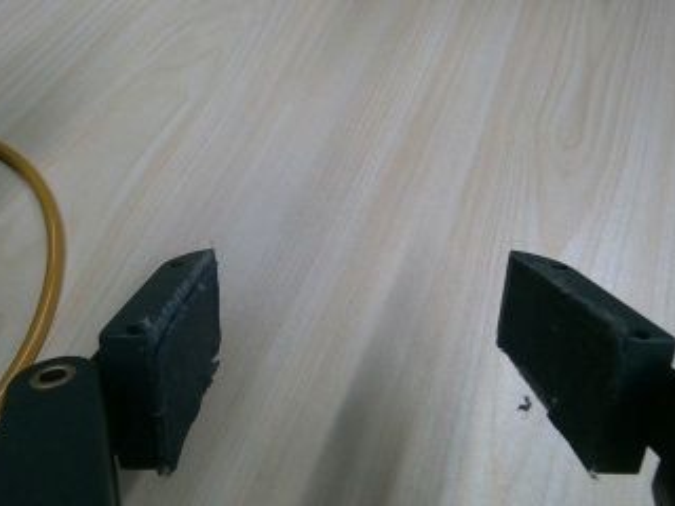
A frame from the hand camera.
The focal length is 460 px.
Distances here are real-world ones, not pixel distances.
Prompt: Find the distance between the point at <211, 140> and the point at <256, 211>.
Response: 4.1 cm

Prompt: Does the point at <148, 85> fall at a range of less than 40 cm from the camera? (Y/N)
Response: Y

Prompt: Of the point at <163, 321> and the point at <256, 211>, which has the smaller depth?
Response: the point at <163, 321>

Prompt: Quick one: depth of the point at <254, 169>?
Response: 18.2 cm

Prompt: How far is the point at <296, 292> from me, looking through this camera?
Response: 15.8 cm

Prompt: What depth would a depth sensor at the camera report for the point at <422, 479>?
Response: 13.3 cm

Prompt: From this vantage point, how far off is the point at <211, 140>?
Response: 18.8 cm

